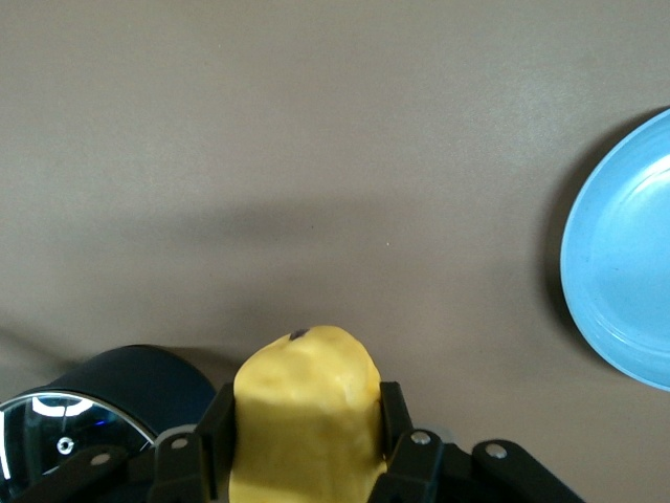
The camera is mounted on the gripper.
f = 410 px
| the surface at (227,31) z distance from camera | 11.5 inches. |
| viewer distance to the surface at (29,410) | 10.9 inches. |
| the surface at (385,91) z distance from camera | 11.2 inches. |
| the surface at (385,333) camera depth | 12.6 inches. |
